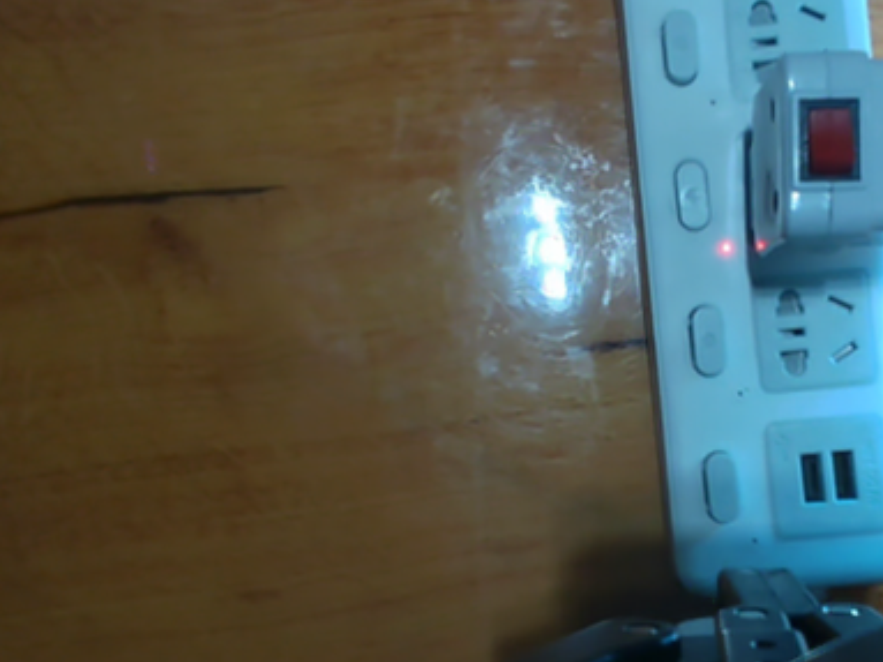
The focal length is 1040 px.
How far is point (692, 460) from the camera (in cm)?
29.8
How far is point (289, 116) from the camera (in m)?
0.33
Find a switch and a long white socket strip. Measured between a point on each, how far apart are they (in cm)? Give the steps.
Switch: at (706, 324), depth ≈ 29.8 cm
Long white socket strip: at (787, 450), depth ≈ 29.7 cm
Gap in the image plane ≈ 4.3 cm
Depth gap = 29.8 − 29.7 = 0.1 cm
Distance = √(gap in the image plane² + depth gap²) = √(4.3² + 0.1²) = 4.3 cm
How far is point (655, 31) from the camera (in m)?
0.30
